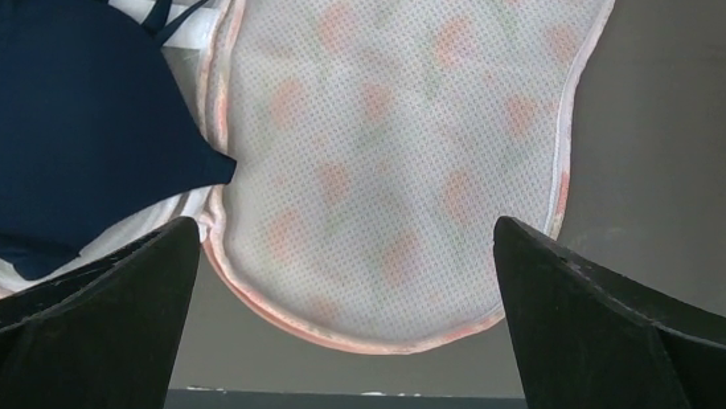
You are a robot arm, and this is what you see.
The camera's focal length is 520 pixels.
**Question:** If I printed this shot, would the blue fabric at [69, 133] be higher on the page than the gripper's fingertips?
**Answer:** Yes

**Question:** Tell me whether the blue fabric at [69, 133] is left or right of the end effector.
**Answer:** Left

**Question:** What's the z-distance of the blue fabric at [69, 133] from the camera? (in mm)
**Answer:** 264 millimeters

